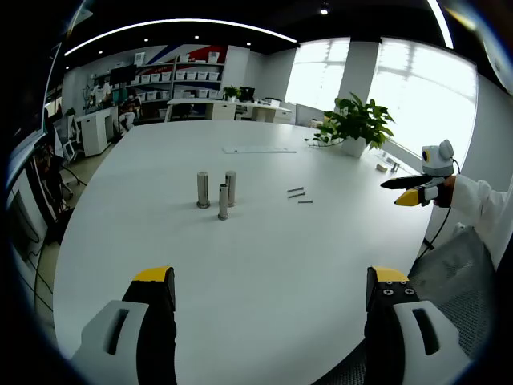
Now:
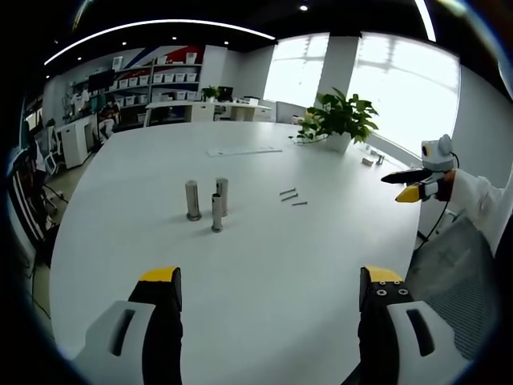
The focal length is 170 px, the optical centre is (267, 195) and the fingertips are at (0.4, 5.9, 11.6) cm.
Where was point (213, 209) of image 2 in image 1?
[220, 198]
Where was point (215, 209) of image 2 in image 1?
[221, 199]
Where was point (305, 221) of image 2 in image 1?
[311, 219]
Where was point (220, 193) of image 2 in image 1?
[228, 185]
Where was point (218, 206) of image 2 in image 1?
[224, 195]
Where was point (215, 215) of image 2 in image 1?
[221, 204]
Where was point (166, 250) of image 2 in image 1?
[172, 237]
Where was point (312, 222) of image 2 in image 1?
[317, 220]
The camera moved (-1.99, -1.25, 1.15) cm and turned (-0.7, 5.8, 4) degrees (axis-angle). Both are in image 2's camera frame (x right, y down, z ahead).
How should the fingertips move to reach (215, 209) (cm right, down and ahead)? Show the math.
In image 1: (221, 199)
Lens distortion: too large to triangulate
Estimated depth ~ 23.3 cm
Right of the camera ~ -7.4 cm
Down from the camera ~ 2.0 cm
From the fingertips = (right, down, depth) - fingertips = (-7.4, 2.0, 23.3) - (0.4, 5.9, 11.6) = (-7.8, -3.9, 11.7) cm
Between the fingers? no
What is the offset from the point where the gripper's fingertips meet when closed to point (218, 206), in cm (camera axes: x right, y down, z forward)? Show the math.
In image 1: (224, 195)
Lens distortion: too large to triangulate
Estimated depth ~ 23.1 cm
Right of the camera ~ -6.9 cm
Down from the camera ~ 1.5 cm
From the fingertips = (right, down, depth) - fingertips = (-6.9, 1.5, 23.1) - (0.4, 5.9, 11.6) = (-7.3, -4.4, 11.5) cm
Between the fingers? no
